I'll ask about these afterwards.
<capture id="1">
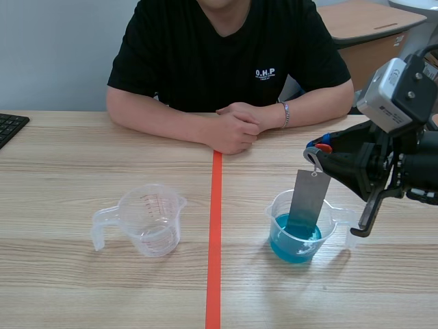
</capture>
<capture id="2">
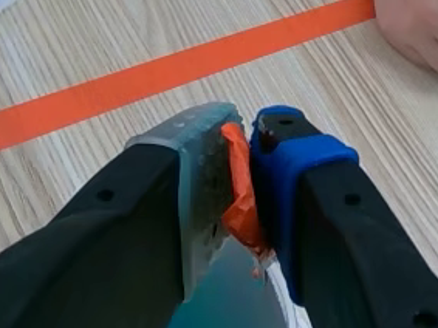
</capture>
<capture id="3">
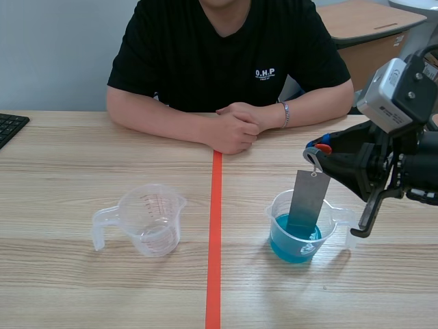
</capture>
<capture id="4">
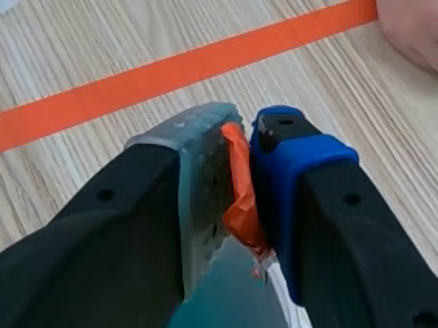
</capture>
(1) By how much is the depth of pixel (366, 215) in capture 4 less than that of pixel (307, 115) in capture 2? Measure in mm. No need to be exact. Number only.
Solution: 259
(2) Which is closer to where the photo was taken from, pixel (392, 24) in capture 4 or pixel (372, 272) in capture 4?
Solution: pixel (372, 272) in capture 4
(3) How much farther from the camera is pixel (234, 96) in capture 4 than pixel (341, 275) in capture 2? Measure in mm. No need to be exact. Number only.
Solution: 258
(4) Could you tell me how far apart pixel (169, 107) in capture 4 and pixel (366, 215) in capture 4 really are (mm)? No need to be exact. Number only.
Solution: 251
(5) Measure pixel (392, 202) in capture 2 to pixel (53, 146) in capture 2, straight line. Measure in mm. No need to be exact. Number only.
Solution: 181
